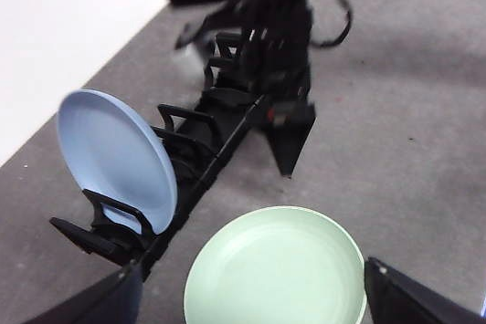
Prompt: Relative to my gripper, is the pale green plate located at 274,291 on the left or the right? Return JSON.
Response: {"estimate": "right"}

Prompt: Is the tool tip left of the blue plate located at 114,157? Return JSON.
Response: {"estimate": false}

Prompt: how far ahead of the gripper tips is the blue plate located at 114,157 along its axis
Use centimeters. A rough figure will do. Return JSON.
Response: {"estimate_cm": 40}

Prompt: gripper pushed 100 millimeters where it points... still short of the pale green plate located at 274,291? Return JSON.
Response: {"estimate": true}

